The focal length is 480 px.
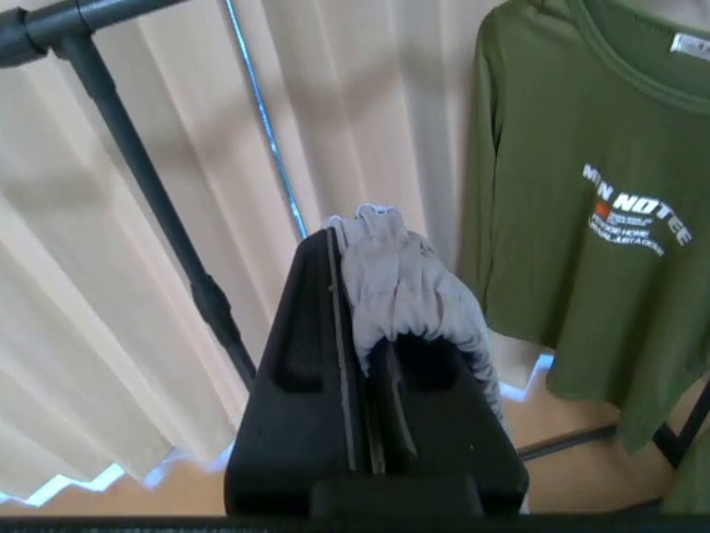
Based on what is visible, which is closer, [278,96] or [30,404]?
[278,96]

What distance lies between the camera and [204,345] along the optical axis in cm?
80.2

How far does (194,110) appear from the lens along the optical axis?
530 mm

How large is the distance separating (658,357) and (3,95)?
2.679 ft

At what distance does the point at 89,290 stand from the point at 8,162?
0.709ft

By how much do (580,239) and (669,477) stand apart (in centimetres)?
73.3

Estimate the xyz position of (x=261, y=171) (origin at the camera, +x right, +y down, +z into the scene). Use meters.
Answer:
(-0.116, -0.118, 0.590)

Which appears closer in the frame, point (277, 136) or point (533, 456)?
point (277, 136)

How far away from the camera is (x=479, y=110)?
566 mm

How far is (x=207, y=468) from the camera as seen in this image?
3.739ft

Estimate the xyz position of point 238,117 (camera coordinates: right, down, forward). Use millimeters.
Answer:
(-132, -170, 542)

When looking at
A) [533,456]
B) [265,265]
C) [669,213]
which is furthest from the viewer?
[533,456]

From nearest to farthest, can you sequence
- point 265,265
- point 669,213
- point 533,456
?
point 669,213 → point 265,265 → point 533,456

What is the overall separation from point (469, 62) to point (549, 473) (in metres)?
0.874

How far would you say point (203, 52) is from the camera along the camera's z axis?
1.601 feet

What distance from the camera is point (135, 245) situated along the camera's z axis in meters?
0.625

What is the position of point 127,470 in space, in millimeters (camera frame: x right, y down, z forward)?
(-525, 472, 1073)

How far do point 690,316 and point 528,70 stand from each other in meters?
0.321

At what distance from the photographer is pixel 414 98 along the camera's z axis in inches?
23.28

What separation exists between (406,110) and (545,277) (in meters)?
0.294

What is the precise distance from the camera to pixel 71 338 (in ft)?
2.387

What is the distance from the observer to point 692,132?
16.99 inches

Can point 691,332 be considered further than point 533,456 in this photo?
No
